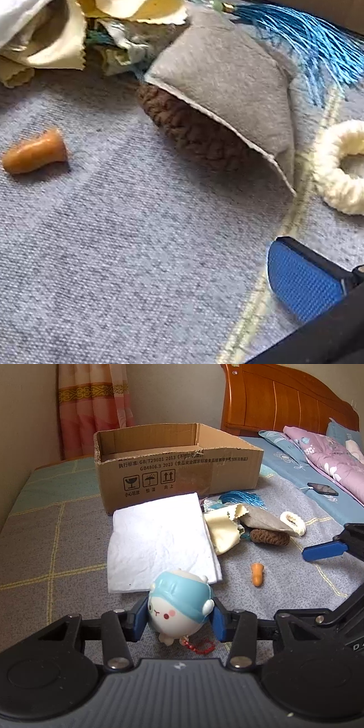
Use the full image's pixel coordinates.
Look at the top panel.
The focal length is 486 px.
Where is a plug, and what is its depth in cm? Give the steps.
Location: (35, 156)
Endpoints: (0, 158), (66, 146)
Size in pixels = sqrt((66 - 0)**2 + (158 - 146)**2) = 67 px
True size ~ 2.5 cm
Distance = focal length * true size / size in pixels = 486 * 2.5 / 67 = 18.1 cm
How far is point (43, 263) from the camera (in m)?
0.154
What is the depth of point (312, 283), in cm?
10.7
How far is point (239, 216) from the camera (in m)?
0.171
